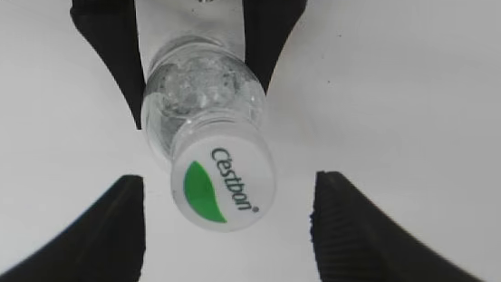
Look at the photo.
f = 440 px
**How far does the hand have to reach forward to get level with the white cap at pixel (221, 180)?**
0.009 meters

